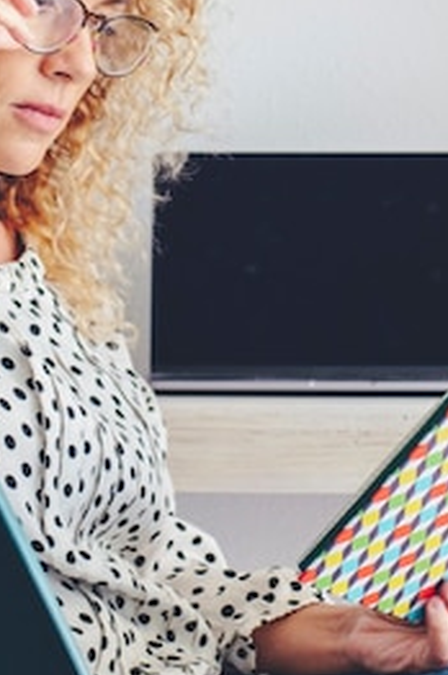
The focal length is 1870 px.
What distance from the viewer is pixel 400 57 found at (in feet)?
6.27

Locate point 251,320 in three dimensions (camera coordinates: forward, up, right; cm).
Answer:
(176, 2, 3)

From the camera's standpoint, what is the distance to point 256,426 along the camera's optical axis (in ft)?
4.88

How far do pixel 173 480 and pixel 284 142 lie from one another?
0.54m

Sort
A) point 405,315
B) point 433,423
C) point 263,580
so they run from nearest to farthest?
point 433,423 → point 263,580 → point 405,315

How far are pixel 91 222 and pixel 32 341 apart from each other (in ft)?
0.96

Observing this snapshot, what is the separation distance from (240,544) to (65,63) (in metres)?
0.88

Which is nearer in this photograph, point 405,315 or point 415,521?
point 415,521

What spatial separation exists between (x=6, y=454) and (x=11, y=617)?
1.76ft

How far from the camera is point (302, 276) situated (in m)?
1.76

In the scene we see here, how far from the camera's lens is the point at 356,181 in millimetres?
1796

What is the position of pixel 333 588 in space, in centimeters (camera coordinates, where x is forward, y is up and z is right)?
(96, -13, 6)

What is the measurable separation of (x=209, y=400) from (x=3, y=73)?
43cm

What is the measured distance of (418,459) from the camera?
0.92 metres

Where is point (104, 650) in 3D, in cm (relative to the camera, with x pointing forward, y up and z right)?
(110, -18, -7)

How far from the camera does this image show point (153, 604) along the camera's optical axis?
119 cm

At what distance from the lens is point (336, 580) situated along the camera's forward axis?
96cm

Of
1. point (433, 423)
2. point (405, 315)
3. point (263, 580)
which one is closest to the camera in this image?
point (433, 423)

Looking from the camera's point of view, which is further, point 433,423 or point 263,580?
point 263,580

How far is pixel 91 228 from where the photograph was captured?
4.70 feet

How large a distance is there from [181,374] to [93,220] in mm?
334

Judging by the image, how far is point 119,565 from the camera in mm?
1185

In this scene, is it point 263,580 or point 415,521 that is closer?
point 415,521
